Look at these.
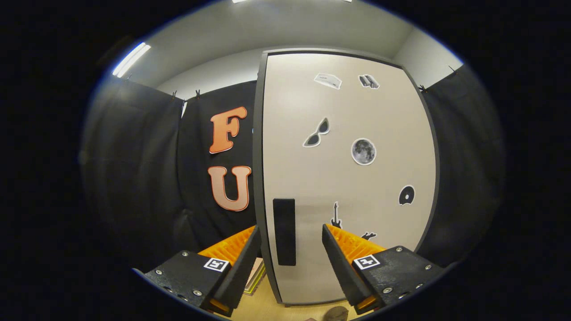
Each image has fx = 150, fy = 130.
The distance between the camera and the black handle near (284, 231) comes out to 20.3cm.
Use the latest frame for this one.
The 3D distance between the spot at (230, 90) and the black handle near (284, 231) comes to 104.0cm.
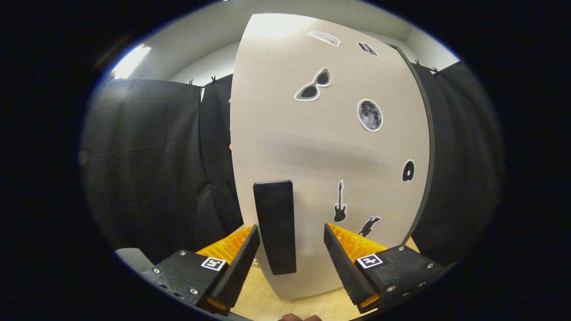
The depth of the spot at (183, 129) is 81.9cm.
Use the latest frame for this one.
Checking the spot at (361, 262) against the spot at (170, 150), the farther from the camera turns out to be the spot at (170, 150).
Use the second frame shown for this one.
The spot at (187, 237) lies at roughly 70.4cm from the camera.
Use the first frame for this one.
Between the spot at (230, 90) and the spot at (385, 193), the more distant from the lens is the spot at (230, 90).
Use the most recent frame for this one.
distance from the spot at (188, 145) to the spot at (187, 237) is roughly 75.4cm
